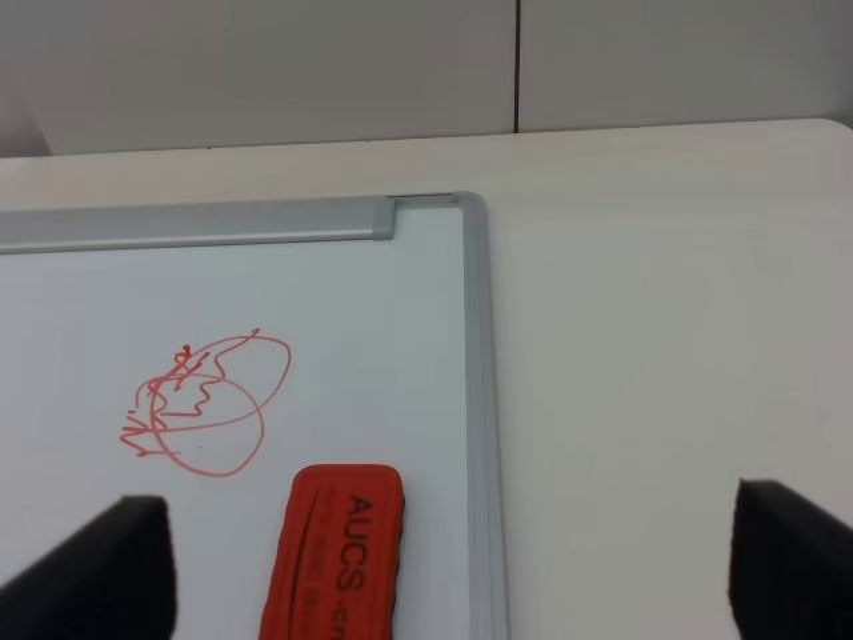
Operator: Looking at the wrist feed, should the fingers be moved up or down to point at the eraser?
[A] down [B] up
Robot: A
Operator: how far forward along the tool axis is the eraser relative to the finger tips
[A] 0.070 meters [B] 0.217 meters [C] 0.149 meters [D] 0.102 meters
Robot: B
